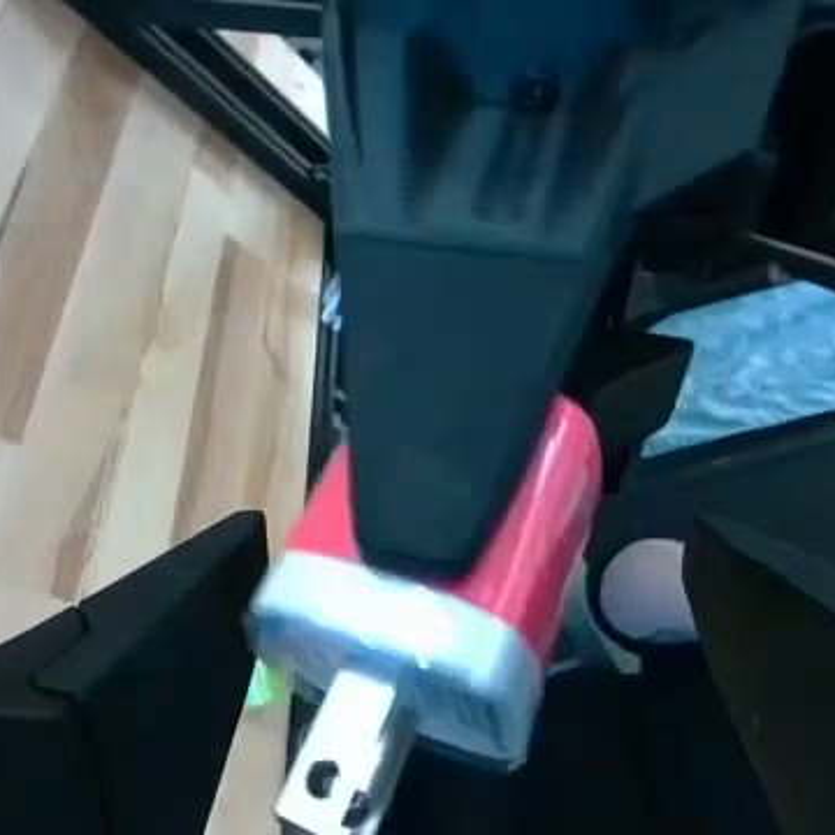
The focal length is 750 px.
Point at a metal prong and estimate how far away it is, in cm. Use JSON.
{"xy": [362, 731], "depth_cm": 7.9}
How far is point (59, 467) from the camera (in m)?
0.364
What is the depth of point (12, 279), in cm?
38.0
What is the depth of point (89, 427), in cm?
38.6
